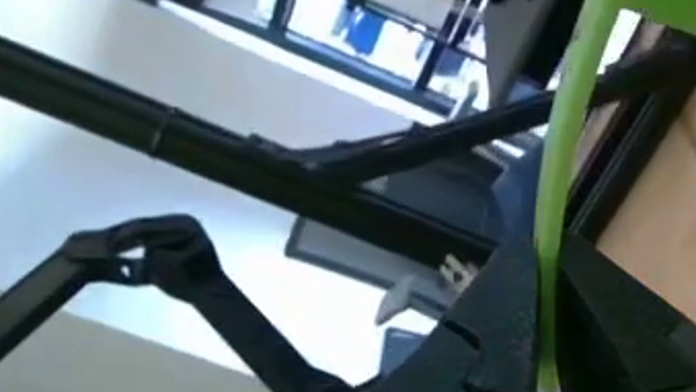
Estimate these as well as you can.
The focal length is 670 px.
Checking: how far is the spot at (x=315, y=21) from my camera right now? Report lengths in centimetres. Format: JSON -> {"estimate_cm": 344.3}
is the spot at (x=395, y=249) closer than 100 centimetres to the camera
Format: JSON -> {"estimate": true}
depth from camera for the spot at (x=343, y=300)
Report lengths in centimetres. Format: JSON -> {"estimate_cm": 291.6}
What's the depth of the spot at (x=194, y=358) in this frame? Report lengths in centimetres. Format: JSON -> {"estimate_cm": 298.8}
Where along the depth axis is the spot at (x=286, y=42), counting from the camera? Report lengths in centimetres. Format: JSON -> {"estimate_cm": 351.9}
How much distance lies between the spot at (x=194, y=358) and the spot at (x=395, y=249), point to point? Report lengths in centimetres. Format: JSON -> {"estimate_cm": 257.6}
